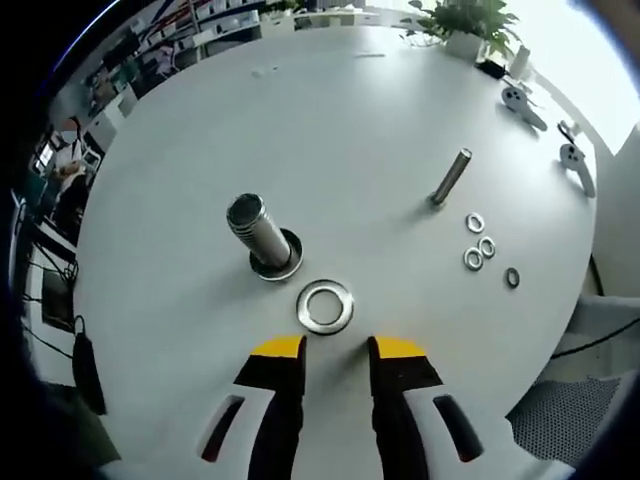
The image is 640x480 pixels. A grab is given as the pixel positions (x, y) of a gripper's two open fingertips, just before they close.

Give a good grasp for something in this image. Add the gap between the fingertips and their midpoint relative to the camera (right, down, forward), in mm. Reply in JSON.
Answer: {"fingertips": [[439, 168], [460, 196]], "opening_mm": 27, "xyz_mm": [83, -45, 132]}

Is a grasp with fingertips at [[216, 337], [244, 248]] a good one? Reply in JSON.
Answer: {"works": false, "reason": "finger_hits_object"}

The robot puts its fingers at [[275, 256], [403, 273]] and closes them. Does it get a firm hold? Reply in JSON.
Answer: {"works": false, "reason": "finger_hits_object"}

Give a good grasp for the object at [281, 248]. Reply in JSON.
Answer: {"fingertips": [[229, 247], [302, 237]]}

